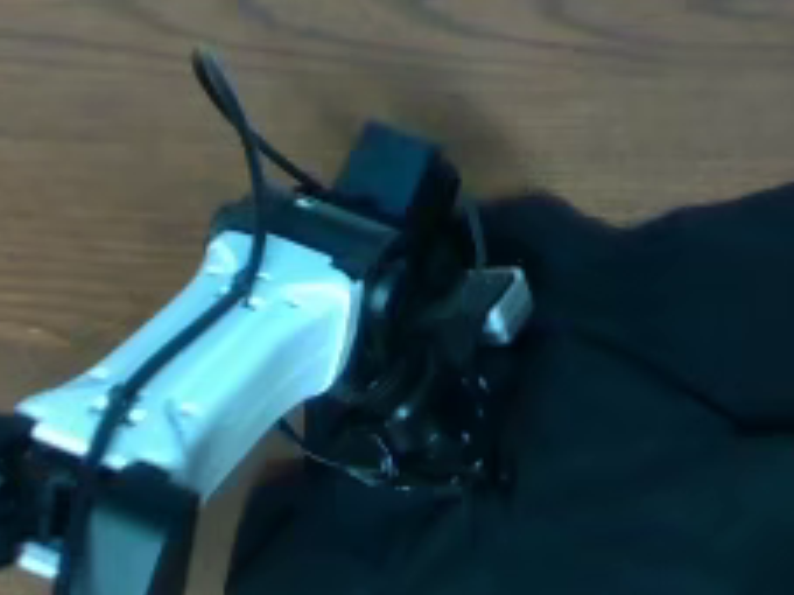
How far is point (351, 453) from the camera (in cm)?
83.8
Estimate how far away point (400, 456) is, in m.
0.817
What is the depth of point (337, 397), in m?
0.763
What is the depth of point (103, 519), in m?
0.484
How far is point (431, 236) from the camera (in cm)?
77.2
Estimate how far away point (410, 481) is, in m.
0.831
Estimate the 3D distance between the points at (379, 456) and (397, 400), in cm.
6.0
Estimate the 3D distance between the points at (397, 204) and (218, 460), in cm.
20.9
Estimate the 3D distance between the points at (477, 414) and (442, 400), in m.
0.021
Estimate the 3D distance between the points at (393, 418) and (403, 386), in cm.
1.9
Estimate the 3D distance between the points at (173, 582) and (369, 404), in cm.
27.9
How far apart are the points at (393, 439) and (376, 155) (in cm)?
14.2
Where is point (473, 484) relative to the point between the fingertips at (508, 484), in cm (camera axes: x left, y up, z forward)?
2.0, 0.2, -6.7
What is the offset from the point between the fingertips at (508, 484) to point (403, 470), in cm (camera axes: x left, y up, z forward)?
5.6, 0.9, -8.0
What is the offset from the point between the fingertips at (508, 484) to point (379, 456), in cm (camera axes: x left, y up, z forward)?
6.9, 1.6, -7.6
